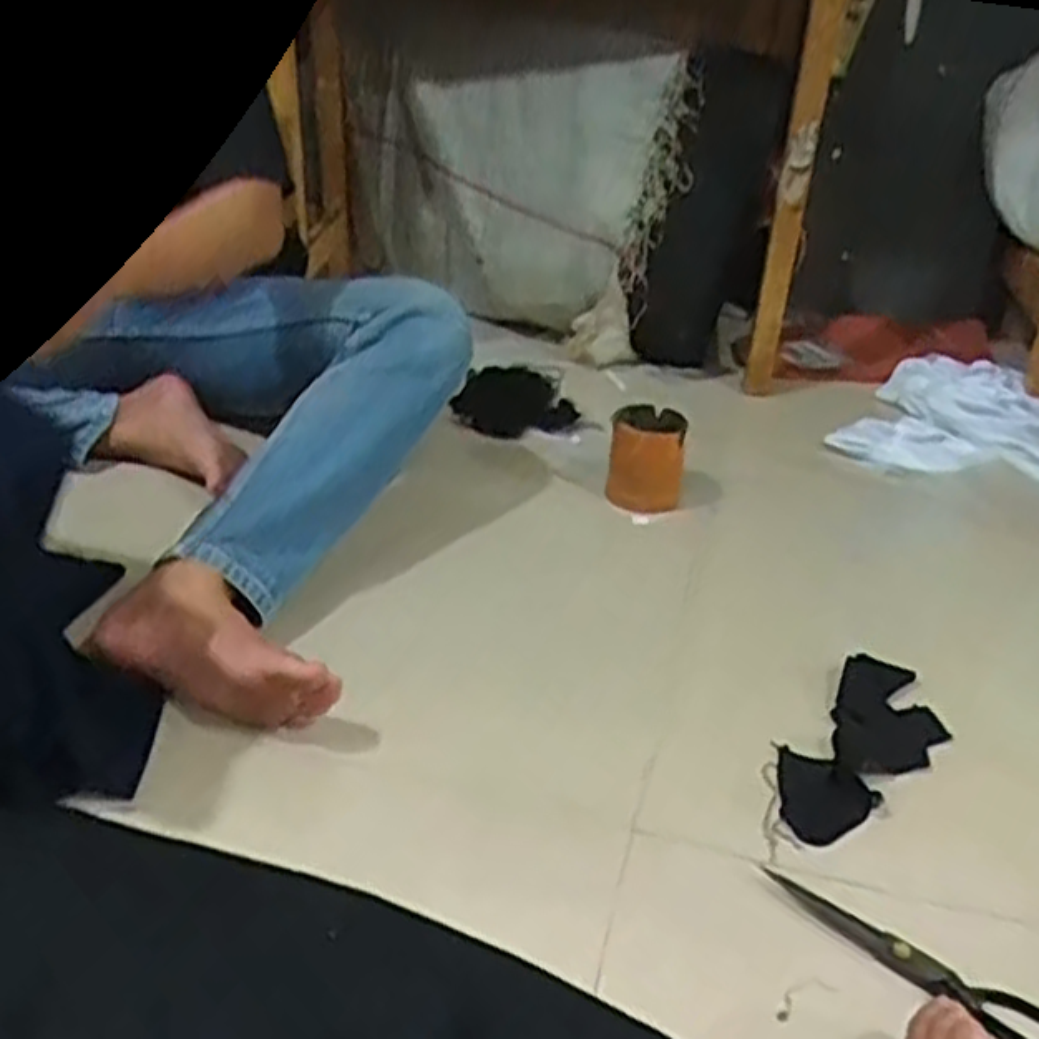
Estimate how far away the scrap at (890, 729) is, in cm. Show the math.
Edges: (832, 736), (952, 736)
Actual span ~ 9.9 cm
Span in pixels = 952 - 832 = 120 px
Focal length ~ 1110 px
Depth = focal length * actual span / span in pixels = 1110 * 9.9 / 120 = 91.6 cm
